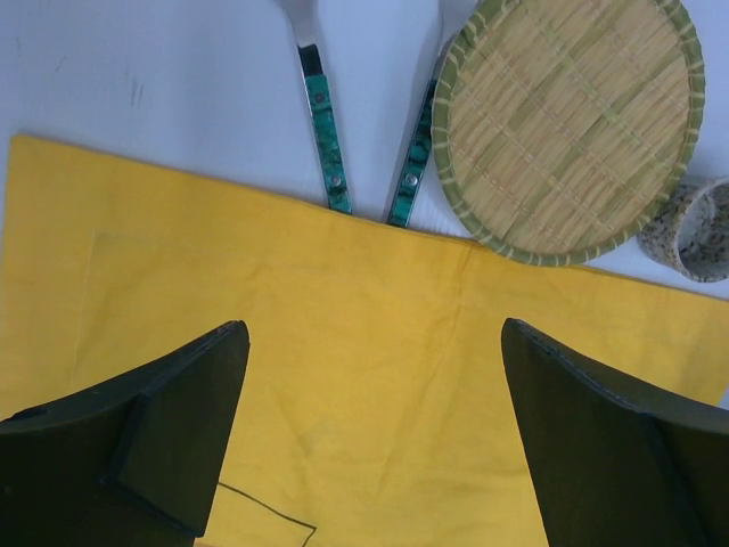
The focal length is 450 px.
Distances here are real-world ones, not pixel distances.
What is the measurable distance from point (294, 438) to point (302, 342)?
7.6 cm

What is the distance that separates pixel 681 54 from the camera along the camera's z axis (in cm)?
26.9

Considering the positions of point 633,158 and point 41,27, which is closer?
point 41,27

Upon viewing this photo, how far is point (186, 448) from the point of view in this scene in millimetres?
102

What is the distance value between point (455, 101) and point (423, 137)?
27 mm

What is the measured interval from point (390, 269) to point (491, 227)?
0.230 ft

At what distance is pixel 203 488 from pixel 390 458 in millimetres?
251

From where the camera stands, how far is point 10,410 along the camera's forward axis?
27.7 centimetres

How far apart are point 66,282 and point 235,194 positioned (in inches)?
4.42

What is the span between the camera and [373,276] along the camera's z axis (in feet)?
0.959

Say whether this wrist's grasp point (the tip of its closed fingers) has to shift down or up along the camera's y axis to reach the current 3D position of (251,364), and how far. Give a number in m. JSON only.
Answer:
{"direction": "down", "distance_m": 0.041}

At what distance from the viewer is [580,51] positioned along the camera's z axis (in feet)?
0.873

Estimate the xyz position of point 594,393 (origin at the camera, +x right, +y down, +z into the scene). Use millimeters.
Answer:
(43, 23, 85)

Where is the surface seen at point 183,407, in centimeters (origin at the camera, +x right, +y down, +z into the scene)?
(-4.2, 3.0, 10.0)

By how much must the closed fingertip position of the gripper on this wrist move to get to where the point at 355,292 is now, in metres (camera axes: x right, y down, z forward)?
(-0.010, -0.007, 0.145)

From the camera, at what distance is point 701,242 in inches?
12.96

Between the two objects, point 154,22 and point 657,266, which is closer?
point 154,22

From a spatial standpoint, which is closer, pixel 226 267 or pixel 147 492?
pixel 147 492

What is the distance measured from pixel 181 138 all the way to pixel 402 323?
17.9cm

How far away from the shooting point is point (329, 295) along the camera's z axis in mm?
291

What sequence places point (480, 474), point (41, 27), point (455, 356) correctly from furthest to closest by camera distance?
point (480, 474) → point (455, 356) → point (41, 27)

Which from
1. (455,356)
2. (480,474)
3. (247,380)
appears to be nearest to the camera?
(247,380)

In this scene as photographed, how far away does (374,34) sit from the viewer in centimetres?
25.1

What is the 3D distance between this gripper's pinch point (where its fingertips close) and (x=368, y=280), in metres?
0.144

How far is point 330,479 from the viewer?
33.5cm

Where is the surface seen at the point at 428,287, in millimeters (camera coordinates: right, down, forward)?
(40, 9, 302)

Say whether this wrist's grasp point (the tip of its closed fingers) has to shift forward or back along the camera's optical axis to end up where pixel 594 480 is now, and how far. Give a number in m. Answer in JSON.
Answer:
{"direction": "back", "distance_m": 0.064}
